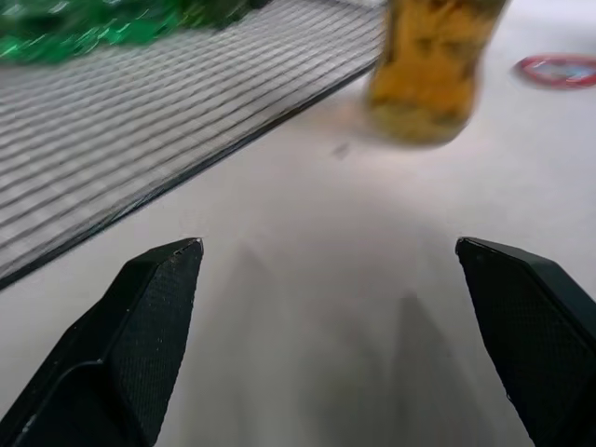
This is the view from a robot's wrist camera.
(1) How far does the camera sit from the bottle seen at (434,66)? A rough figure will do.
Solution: Around 6 inches.
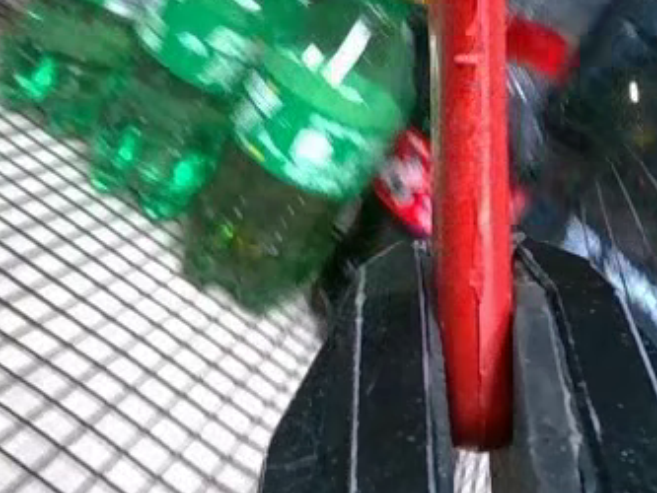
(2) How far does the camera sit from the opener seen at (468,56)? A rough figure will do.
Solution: Around 3 inches.
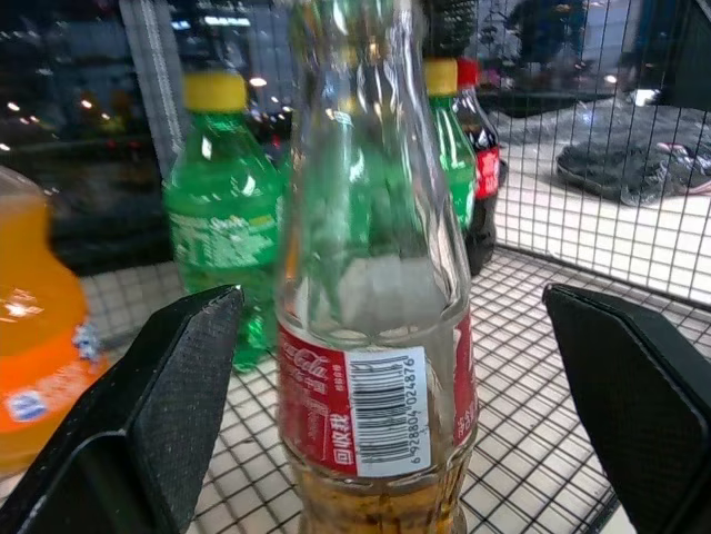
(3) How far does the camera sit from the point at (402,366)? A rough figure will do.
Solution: Around 4 inches.
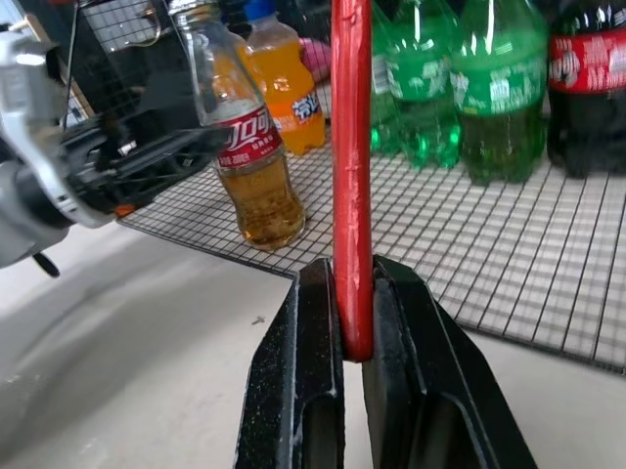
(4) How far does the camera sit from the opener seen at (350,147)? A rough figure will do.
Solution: Around 3 inches.
